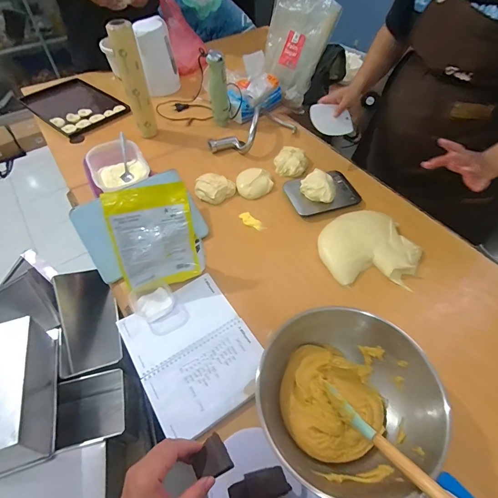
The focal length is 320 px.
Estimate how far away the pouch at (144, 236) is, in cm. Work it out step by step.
Edge pixels: (148, 185), (168, 285)
Actual size ≈ 20.1 cm
Size in the image = √((168 − 148)² + (285 − 185)²) = 102 px
Depth = focal length × actual size / size in the image = 320 × 20.1 / 102 = 63.1 cm
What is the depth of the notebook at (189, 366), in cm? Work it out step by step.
Edge pixels: (132, 314), (198, 437)
Actual size ≈ 26.2 cm
Size in the image = √((198 − 132)² + (437 − 314)²) = 140 px
Depth = focal length × actual size / size in the image = 320 × 26.2 / 140 = 59.9 cm
